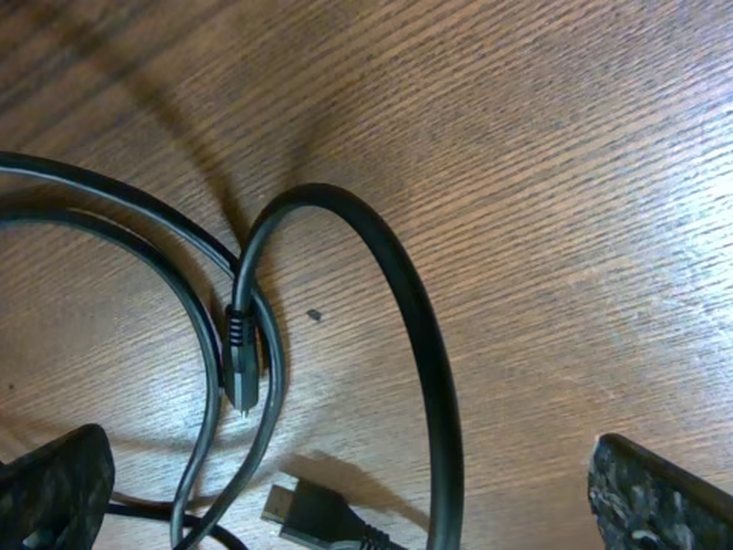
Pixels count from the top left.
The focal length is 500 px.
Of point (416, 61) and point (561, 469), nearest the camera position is point (416, 61).
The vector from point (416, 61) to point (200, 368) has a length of 13.0cm.
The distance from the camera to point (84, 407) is 20.4cm.
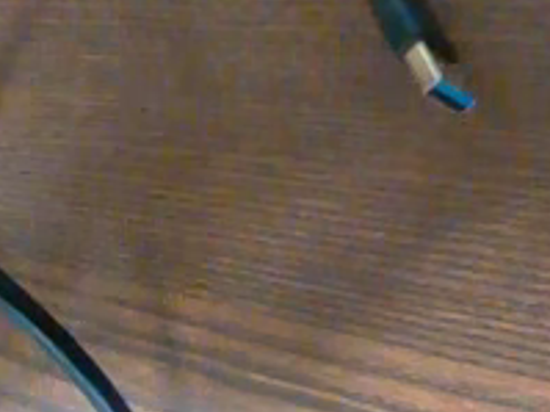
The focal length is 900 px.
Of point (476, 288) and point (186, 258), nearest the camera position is point (476, 288).
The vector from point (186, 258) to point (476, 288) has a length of 7.5cm.
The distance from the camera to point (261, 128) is 21.8cm.
